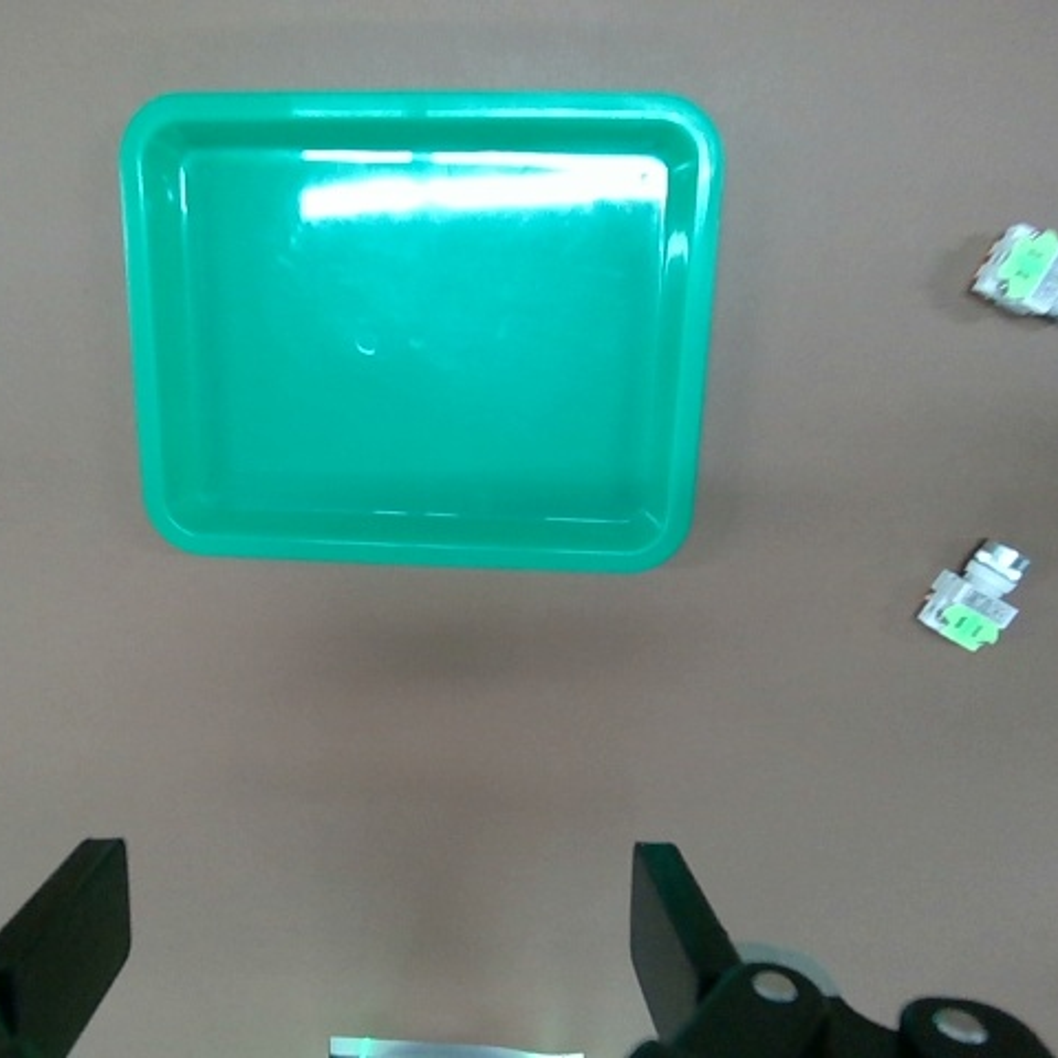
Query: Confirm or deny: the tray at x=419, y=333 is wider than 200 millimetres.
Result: yes
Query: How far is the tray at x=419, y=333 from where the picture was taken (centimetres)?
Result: 51.0
